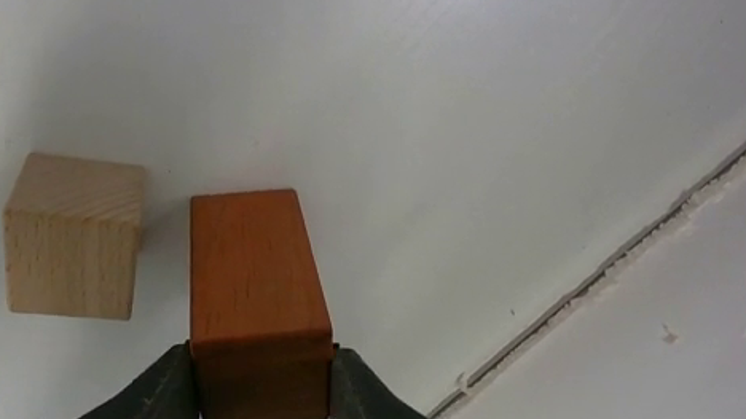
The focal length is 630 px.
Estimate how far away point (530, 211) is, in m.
0.188
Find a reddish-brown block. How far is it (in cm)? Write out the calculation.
Location: (259, 309)
Opposite edges: (191, 315), (326, 304)
Span in the image = sqrt((326 - 191)**2 + (315 - 304)**2) = 135 px
Actual span ~ 2.9 cm
Distance = focal length * actual span / span in the image = 630 * 2.9 / 135 = 13.5 cm
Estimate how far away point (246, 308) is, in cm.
13.4
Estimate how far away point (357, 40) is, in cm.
15.1
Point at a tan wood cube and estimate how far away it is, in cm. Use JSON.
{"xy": [74, 211], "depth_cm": 14.0}
